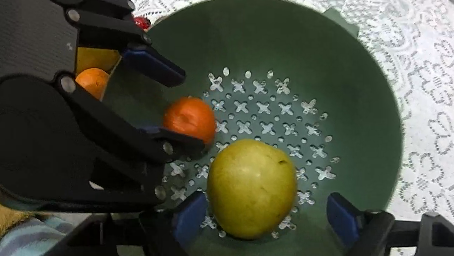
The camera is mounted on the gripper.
Operator: the yellow-green apple, width
[inches] Answer in JSON.
Robot: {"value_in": 2.1}
Operator: Could you work out the distance between the green perforated colander bowl near (360, 65) and the yellow fruit near (94, 59) in inches? Answer in JSON.
Robot: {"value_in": 9.1}
Operator: Could you work out the distance between the yellow-green apple near (252, 187) and the orange tangerine near (190, 119) in inches? Answer in JSON.
Robot: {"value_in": 3.0}
